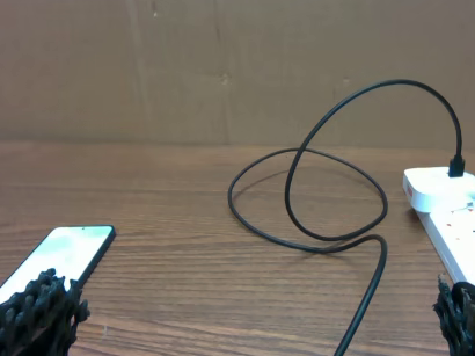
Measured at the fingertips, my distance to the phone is 36.6 cm.
